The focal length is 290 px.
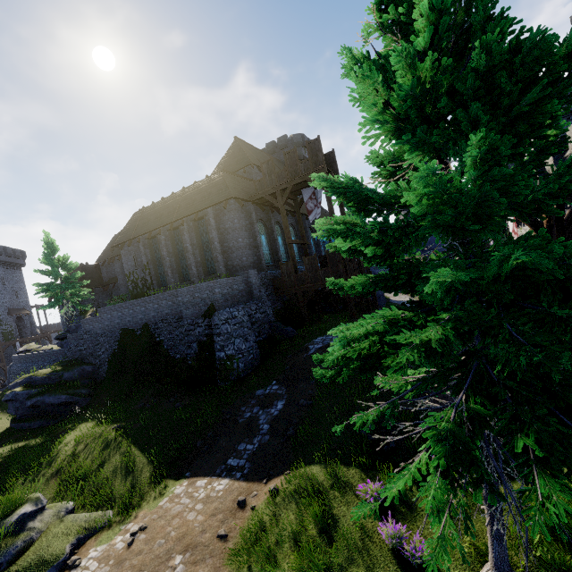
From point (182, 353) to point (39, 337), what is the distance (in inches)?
2022

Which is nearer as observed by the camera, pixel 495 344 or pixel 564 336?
pixel 495 344

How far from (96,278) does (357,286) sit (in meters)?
39.4

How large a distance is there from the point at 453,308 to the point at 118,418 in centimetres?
1861

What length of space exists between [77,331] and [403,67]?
1260 inches

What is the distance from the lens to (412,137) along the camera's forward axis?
12.2 feet

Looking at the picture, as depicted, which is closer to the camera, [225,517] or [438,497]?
[438,497]

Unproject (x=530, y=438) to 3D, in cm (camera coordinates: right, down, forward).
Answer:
(225, 140, 263)

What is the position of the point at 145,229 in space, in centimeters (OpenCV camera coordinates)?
(-1314, -530, 2669)

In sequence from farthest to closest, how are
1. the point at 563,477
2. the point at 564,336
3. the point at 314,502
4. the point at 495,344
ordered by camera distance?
the point at 314,502 → the point at 564,336 → the point at 495,344 → the point at 563,477

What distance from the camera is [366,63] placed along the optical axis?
14.9 feet

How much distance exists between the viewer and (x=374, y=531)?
6660 mm

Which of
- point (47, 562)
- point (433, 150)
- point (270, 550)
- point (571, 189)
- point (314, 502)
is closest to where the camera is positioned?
point (571, 189)

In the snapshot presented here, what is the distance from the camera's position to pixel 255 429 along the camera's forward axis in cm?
1189

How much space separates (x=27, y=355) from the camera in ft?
104

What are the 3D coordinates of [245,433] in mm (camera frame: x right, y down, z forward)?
(-1692, 6154, 11898)

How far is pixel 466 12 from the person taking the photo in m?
4.08

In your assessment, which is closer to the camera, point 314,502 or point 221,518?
point 314,502

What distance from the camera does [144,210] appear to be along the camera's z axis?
94.2 ft

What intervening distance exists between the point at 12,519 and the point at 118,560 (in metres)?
4.32

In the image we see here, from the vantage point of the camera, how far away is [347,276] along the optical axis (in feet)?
67.9

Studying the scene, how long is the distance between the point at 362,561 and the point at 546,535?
5.86 meters

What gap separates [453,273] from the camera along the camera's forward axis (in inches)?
104
